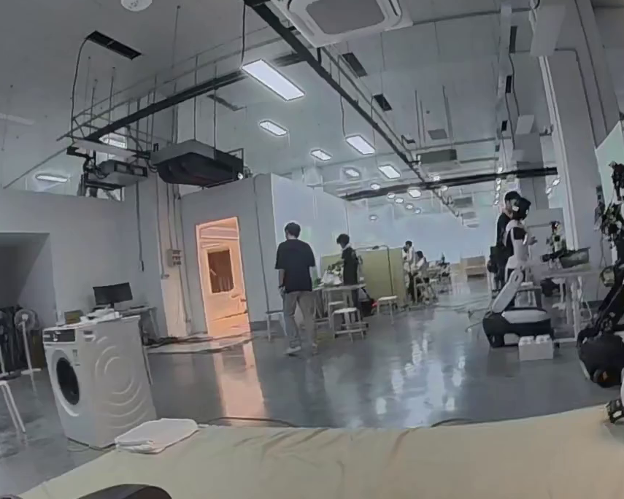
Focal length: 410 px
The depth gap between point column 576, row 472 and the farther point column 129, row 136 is 6.6 m.
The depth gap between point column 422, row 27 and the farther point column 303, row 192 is 1.7 m.
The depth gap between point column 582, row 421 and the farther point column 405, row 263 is 6.0 m.
